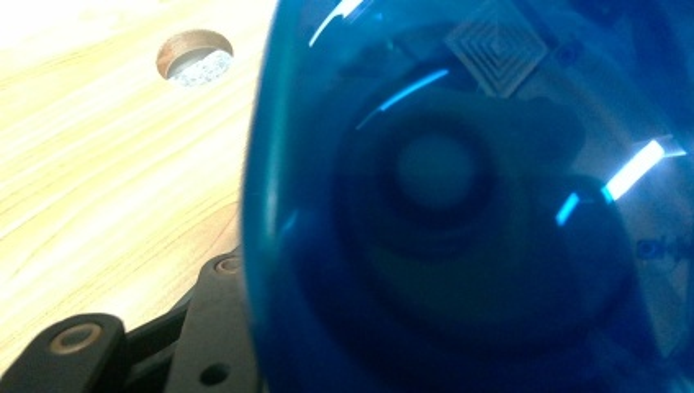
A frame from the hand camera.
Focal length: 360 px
Depth reading at the spot at pixel (38, 79)? Use cm. 22.2 cm
Tell me how far into the scene the spot at pixel (205, 230) sits, measured from the camera. Use cm. 19.0 cm
Is it the case that the spot at pixel (154, 90) lies farther from the camera than the spot at pixel (77, 231)? yes
What distance separates the spot at pixel (30, 336) from the camera? Use cm. 16.6 cm
which is nearer, the spot at pixel (197, 59) or the spot at pixel (141, 200) the spot at pixel (141, 200)
